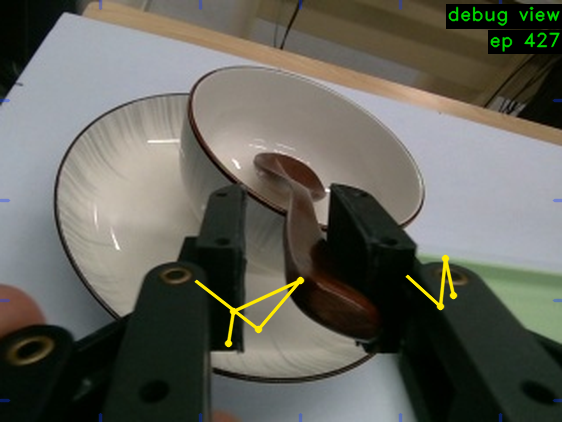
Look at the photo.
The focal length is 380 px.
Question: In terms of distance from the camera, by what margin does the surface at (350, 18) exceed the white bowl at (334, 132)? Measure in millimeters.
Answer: 1213 millimeters

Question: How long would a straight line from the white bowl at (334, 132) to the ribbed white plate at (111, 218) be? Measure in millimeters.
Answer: 130 millimeters

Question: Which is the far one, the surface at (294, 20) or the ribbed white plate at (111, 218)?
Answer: The surface at (294, 20)

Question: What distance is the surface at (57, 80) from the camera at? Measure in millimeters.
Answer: 253 millimeters

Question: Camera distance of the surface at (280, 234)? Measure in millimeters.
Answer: 133 millimeters

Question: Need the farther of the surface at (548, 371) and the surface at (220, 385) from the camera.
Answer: The surface at (220, 385)

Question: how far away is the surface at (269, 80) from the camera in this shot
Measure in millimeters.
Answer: 210 millimeters

